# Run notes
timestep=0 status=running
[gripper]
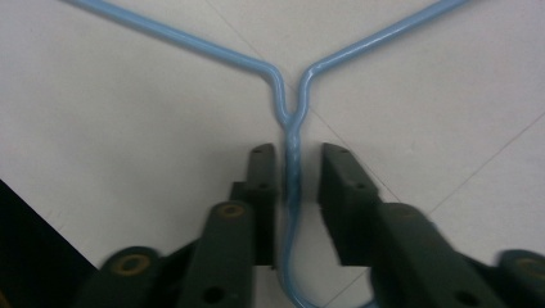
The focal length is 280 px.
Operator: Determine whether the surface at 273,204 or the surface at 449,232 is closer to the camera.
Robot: the surface at 273,204
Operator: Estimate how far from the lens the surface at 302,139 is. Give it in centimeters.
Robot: approx. 10.9 cm
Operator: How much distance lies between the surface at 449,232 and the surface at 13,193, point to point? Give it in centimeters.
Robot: approx. 17.8 cm
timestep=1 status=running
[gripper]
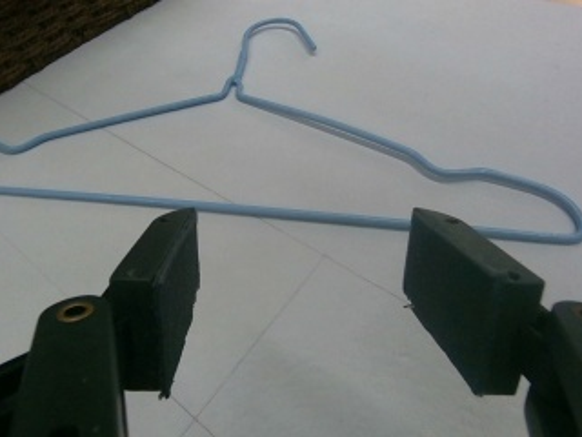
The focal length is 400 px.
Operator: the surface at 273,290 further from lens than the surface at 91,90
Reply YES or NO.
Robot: NO
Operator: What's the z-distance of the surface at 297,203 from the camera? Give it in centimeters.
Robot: approx. 21.6 cm
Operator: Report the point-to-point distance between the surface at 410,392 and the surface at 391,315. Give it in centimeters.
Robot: approx. 3.2 cm
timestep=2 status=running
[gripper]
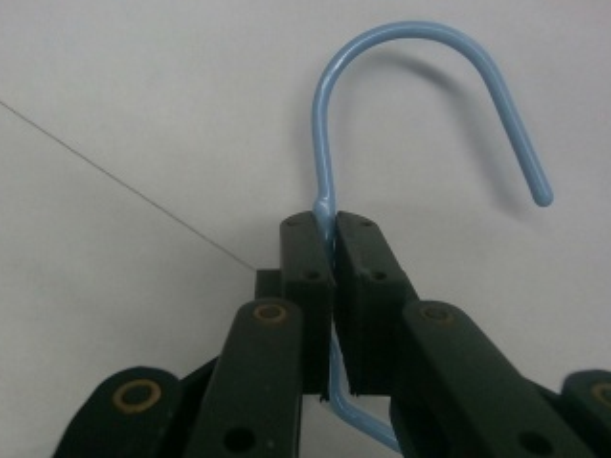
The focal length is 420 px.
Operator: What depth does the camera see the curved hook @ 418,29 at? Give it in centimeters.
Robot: approx. 11.7 cm
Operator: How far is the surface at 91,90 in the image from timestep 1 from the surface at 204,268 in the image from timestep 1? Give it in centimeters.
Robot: approx. 19.0 cm
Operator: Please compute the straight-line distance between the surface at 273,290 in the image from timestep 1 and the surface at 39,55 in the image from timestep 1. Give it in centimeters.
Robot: approx. 28.2 cm
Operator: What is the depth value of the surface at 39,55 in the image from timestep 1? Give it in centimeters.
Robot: approx. 30.5 cm
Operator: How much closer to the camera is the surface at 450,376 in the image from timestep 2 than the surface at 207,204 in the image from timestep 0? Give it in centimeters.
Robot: 5.7 cm
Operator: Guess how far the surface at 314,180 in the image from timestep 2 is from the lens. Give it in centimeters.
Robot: approx. 11.8 cm
